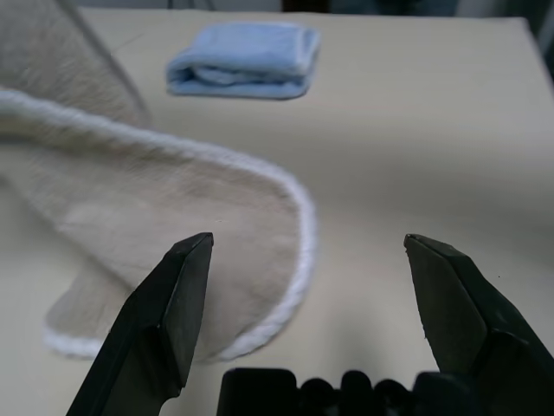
Input: Of the two, the spot at x=508, y=211 and the light blue folded towel, which one is farther back? Reply in plain English.
Output: That would be the light blue folded towel.
Input: The spot at x=518, y=126 vs the spot at x=333, y=97: is the first one nearer the camera?
Output: yep
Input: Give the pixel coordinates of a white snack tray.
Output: I can't spot any white snack tray.
